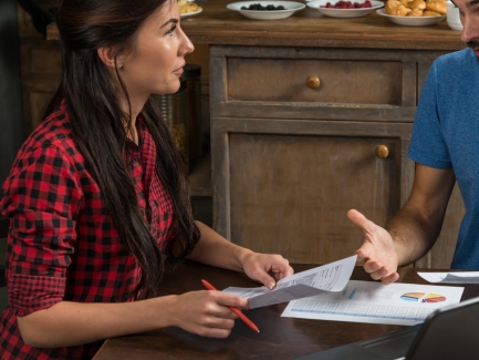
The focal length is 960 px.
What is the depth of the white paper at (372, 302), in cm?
147.5
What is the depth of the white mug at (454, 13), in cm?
287.7
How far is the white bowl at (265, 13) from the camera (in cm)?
310.2
